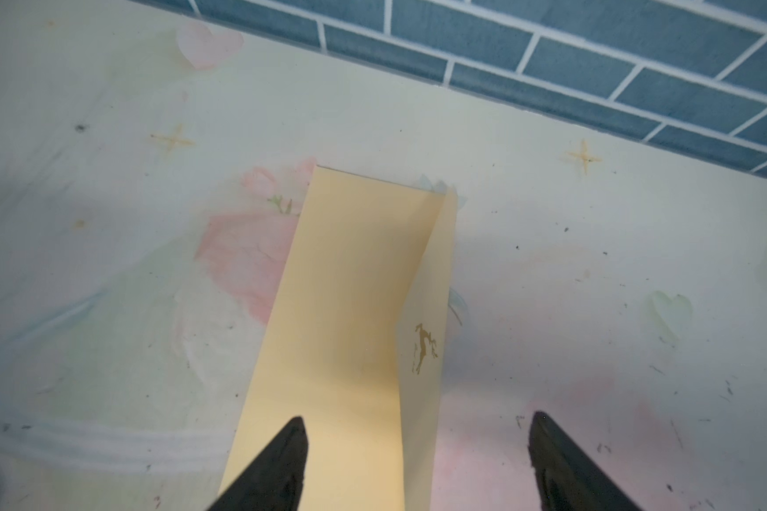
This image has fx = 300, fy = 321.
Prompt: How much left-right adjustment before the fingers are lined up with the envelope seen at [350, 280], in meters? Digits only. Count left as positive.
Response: 0.041

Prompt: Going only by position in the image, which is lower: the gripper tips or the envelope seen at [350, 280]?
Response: the gripper tips

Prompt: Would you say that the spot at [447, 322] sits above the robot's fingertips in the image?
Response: yes

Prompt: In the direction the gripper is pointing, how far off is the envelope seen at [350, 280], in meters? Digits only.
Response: 0.112

